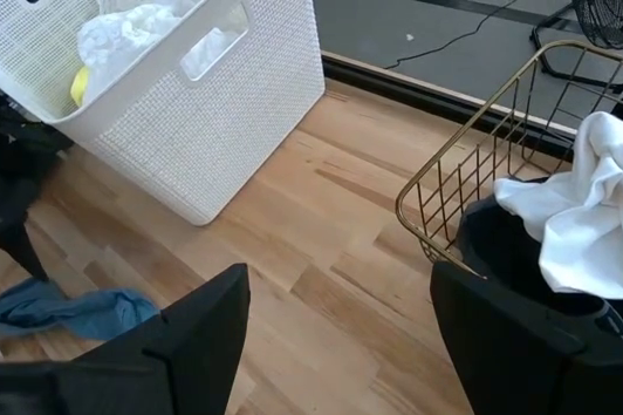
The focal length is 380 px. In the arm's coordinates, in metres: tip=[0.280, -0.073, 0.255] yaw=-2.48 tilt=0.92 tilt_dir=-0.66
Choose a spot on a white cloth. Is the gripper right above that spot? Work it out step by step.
White cloth: pixel (608, 201)
Spot straight below the gripper: (416, 378)
Error right in the picture: about 0.146 m
Error up in the picture: about 0.095 m
Picture right, in the arm's axes = (cos(yaw), sin(yaw)) = (cos(-2.48), sin(-2.48)) = (-0.789, -0.614)
Picture up, in the arm's axes = (-sin(yaw), cos(yaw)) = (0.614, -0.789)
Move = error right * picture right + error up * picture up = 0.146 * (-0.789, -0.614) + 0.095 * (0.614, -0.789) = (-0.057, -0.165) m
New position = tip + move = (0.280, -0.073) + (-0.057, -0.165) = (0.223, -0.238) m
Distance to move = sqrt((-0.057)^2 + (-0.165)^2) = 0.175 m
Lined up (within 0.02 m)? 0.175 >= 0.02, so no
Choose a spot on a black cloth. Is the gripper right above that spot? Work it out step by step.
Black cloth: pixel (514, 253)
Spot straight below the gripper: (416, 378)
Error right in the picture: about 0.094 m
Error up in the picture: about 0.089 m
Picture right, in the arm's axes = (cos(yaw), sin(yaw)) = (cos(-2.48), sin(-2.48)) = (-0.789, -0.614)
Picture up, in the arm's axes = (-sin(yaw), cos(yaw)) = (0.614, -0.789)
Move = error right * picture right + error up * picture up = 0.094 * (-0.789, -0.614) + 0.089 * (0.614, -0.789) = (-0.020, -0.128) m
New position = tip + move = (0.280, -0.073) + (-0.020, -0.128) = (0.260, -0.201) m
Distance to move = sqrt((-0.020)^2 + (-0.128)^2) = 0.130 m
Lined up (within 0.02 m)? 0.130 >= 0.02, so no
